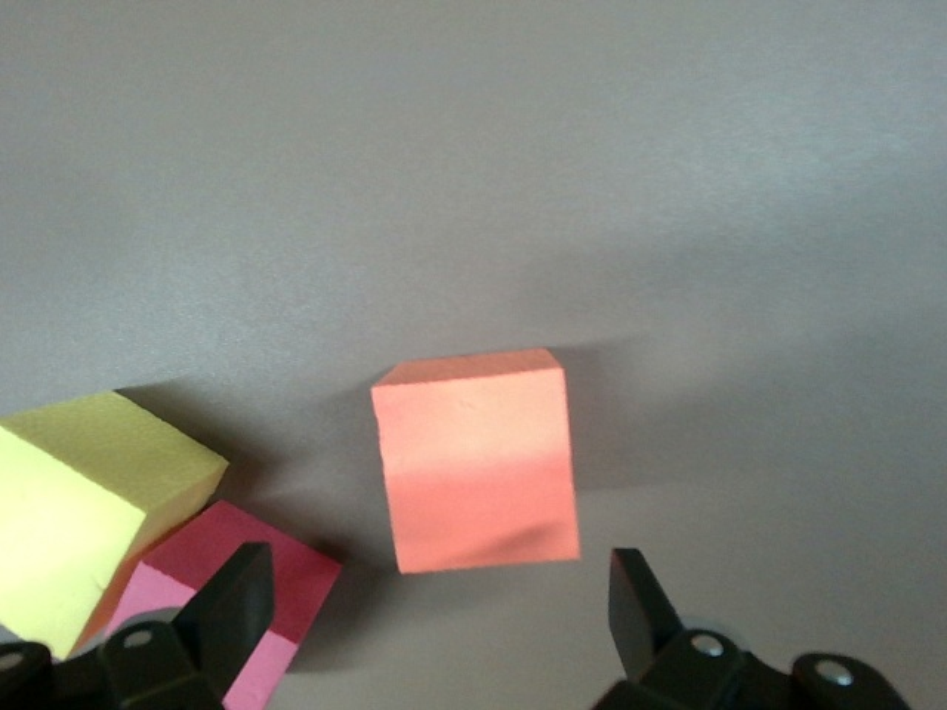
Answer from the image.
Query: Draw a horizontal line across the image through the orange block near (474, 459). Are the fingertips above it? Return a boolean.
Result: False
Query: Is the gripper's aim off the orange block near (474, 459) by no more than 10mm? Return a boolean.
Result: False
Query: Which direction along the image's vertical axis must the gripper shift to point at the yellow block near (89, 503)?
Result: up
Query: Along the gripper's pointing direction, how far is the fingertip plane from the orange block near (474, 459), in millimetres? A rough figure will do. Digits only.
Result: 17
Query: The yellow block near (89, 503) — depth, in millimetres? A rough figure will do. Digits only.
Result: 183
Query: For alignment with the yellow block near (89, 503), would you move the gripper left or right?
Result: left
